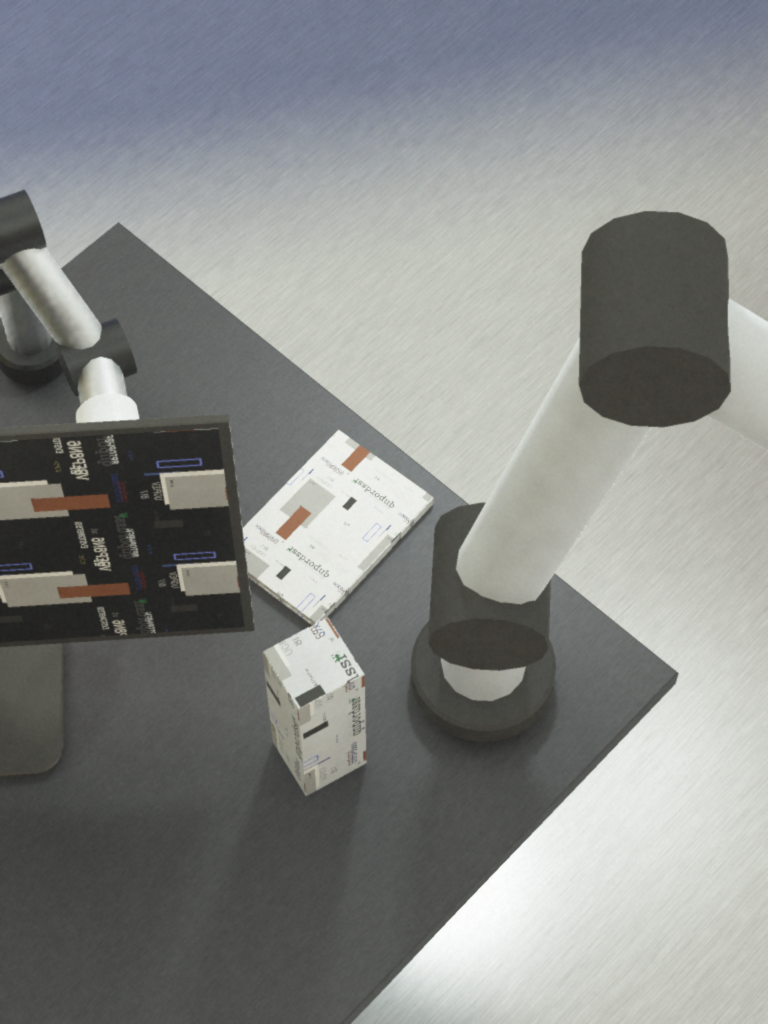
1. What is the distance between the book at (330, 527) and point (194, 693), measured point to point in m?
approximately 0.23 m
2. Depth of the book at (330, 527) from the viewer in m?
approximately 2.19 m
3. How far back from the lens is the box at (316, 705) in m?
approximately 1.90 m
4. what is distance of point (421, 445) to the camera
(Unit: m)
approximately 3.25 m
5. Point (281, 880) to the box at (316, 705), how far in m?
approximately 0.22 m
